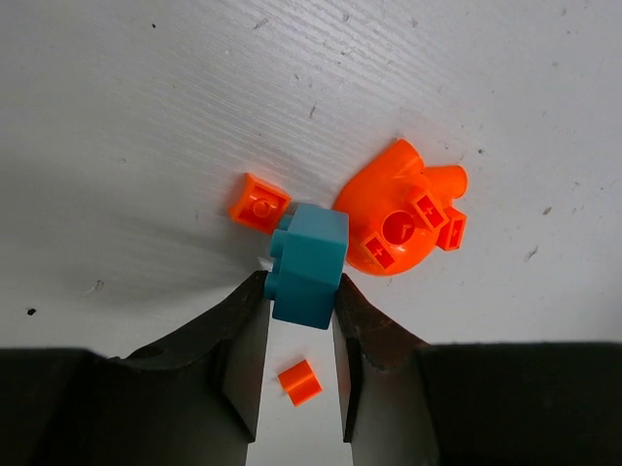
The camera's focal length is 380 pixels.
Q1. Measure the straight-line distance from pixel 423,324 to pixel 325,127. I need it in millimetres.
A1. Estimated: 127 millimetres.

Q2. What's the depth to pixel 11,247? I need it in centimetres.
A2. 11.3 centimetres, roughly.

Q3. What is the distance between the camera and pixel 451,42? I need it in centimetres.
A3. I'd say 14.0 centimetres.

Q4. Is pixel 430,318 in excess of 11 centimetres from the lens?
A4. yes

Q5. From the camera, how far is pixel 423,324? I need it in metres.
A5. Approximately 0.208 metres.

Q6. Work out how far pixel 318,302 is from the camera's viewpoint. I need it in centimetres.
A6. Approximately 12.3 centimetres.

